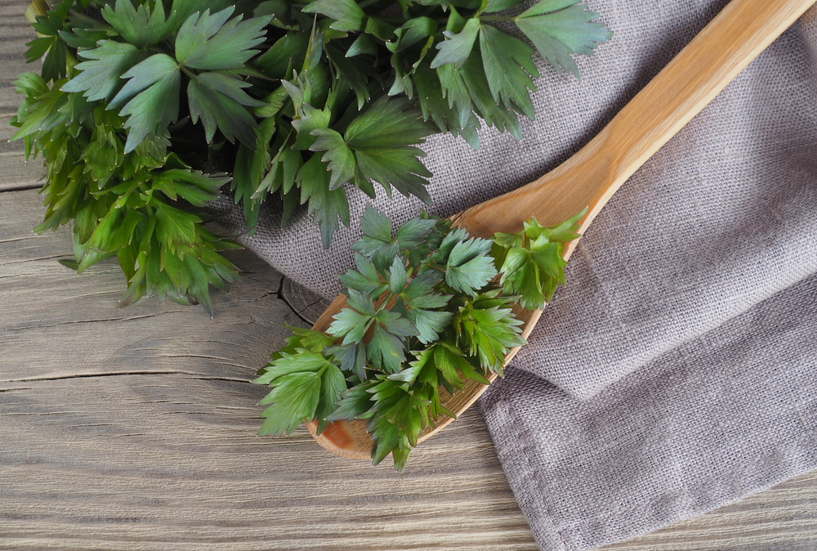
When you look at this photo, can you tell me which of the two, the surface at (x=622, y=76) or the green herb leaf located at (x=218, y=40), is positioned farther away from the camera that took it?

The surface at (x=622, y=76).

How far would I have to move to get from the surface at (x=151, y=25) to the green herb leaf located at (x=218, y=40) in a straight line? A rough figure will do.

26 mm.

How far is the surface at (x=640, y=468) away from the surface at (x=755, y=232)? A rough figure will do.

123 mm.

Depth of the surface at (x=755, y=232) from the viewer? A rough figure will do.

349 mm.

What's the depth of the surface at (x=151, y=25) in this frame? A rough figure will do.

276 mm.

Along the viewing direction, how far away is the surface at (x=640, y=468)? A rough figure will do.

341 mm.

